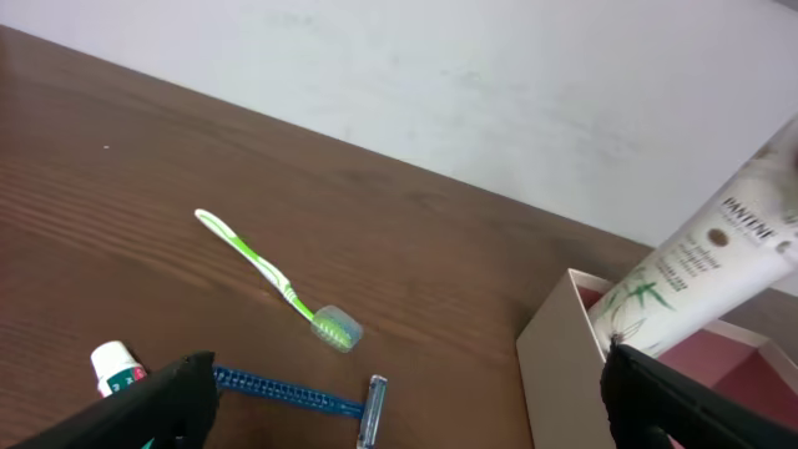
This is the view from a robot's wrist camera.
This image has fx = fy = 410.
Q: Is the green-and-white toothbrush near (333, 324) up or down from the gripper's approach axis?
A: down
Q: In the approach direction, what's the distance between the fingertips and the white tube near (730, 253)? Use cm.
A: 11.8
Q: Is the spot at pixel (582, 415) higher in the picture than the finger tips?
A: no
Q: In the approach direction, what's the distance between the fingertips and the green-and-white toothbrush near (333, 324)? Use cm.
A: 16.4
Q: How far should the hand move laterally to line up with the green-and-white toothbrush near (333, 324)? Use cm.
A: left by 5.0
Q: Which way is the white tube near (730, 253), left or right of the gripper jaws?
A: right
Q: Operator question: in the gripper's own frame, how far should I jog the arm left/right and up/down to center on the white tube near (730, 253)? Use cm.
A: right by 17.8 / down by 3.7
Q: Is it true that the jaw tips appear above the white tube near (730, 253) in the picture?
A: no
